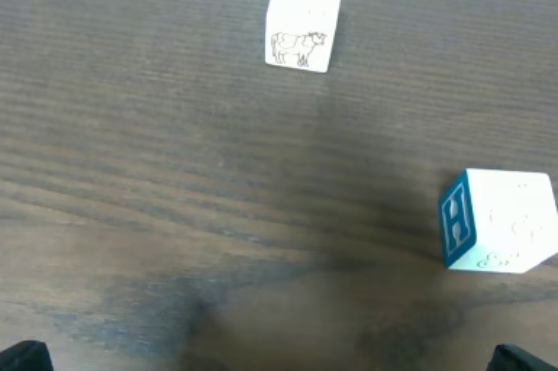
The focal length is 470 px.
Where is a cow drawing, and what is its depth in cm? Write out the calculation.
Position in the image: (287, 44)
Opposite edges: (271, 49), (313, 49)
Apparent size = 313 − 271 = 42 px
Actual size ≈ 2.0 cm
Depth = focal length × actual size ÷ apparent size = 470 × 2.0 ÷ 42 = 22.4 cm
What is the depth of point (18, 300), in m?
0.18
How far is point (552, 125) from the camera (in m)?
0.22
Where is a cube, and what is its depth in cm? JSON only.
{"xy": [497, 207], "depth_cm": 16.5}
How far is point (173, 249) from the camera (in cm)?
18.9
